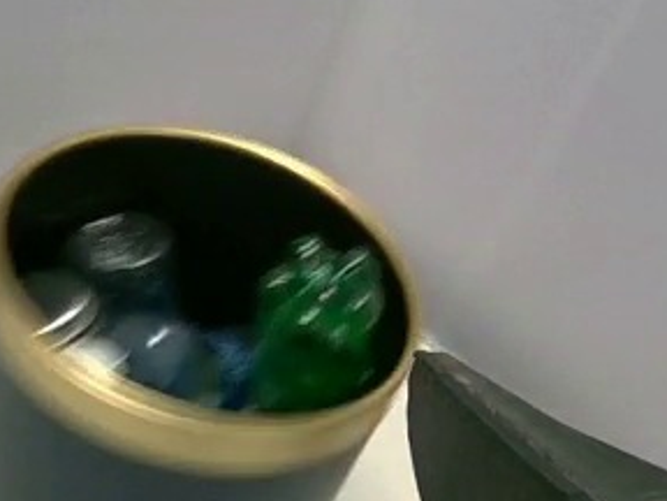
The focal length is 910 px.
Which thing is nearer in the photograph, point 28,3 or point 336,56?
point 28,3

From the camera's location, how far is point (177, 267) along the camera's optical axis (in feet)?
1.842

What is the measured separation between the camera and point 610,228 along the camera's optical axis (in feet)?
2.634

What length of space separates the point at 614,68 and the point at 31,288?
0.514 metres

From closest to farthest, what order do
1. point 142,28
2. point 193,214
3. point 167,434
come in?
1. point 167,434
2. point 193,214
3. point 142,28

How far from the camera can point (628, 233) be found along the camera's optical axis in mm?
793

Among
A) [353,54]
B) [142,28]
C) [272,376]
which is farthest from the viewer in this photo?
[353,54]

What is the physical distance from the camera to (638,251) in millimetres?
792

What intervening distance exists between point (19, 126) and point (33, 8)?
10.6 centimetres

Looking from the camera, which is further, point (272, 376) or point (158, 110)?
point (158, 110)

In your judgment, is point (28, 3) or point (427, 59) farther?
point (427, 59)

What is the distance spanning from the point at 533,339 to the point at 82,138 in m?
0.520

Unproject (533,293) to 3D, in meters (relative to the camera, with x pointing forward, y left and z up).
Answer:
(0.865, -0.178, -0.039)

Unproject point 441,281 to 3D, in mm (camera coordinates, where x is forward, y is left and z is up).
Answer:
(934, -104, -31)

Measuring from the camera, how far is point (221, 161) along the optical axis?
541 millimetres

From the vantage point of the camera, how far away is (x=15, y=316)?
14.84 inches

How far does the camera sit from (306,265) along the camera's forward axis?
0.472 metres

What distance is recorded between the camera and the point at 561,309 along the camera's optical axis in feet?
2.789

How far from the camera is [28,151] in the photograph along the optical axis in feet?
2.427

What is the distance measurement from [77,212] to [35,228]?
0.041 metres

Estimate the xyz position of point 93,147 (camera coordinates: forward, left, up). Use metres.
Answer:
(0.496, 0.134, 0.058)

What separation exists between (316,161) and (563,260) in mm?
297

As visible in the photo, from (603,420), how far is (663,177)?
0.226 meters
